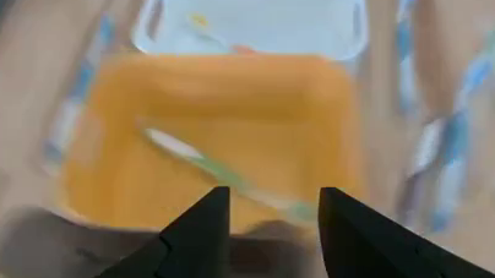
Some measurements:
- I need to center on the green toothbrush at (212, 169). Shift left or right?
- Left.
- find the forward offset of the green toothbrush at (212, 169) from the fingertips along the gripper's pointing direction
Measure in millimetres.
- Roughly 219 mm.
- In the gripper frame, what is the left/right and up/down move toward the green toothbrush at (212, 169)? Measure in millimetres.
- Left 33 mm and down 94 mm.
